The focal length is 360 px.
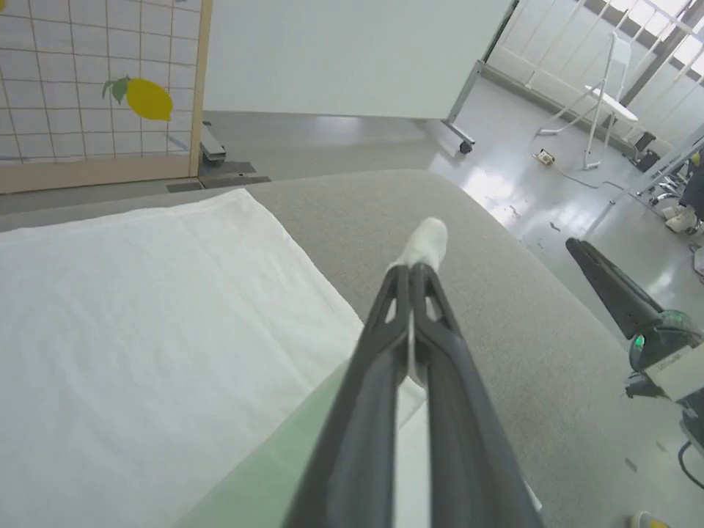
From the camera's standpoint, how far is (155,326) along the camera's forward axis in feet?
0.899

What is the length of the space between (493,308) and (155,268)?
1.117 ft

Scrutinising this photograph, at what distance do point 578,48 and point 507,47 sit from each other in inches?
24.10

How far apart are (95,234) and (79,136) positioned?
1.883ft

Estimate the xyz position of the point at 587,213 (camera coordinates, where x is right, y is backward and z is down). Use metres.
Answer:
(1.248, -1.776, -0.268)

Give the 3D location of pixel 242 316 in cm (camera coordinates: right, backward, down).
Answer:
(-8.6, -30.1, 4.1)

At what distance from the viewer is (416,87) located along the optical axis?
4.650ft

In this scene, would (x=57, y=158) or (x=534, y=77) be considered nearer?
(x=57, y=158)

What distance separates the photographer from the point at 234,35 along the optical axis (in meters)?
0.926

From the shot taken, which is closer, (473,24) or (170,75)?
(170,75)

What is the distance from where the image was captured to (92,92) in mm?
692

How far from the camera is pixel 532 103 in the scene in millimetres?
3014

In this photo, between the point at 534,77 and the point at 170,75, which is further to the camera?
the point at 534,77

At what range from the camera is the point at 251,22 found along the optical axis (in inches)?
36.24

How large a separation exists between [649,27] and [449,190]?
3603 millimetres

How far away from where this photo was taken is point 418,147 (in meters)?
1.554

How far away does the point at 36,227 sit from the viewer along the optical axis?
303 millimetres
